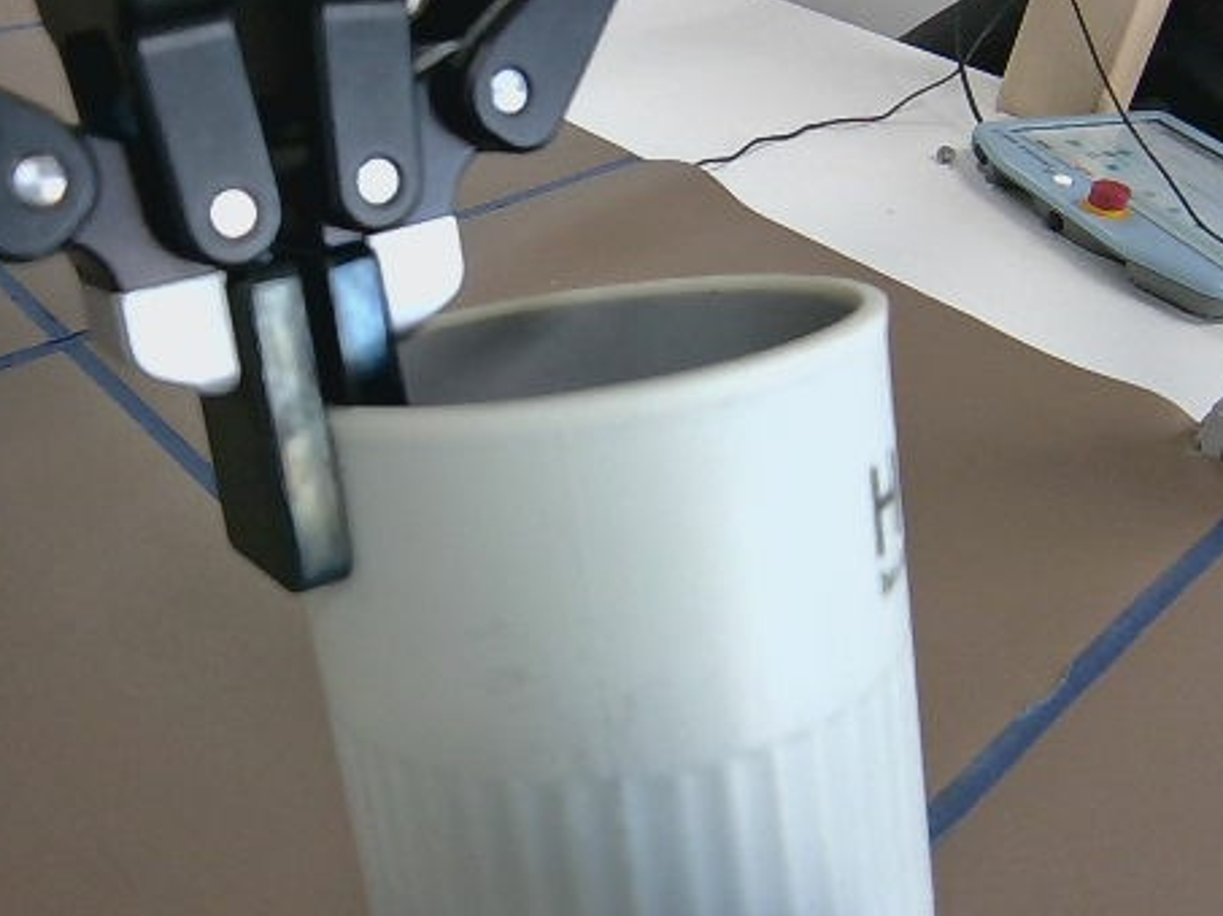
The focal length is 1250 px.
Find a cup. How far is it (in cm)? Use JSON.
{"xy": [614, 639], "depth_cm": 12.9}
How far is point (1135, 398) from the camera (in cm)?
60.9
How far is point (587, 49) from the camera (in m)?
0.140
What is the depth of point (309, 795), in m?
0.387
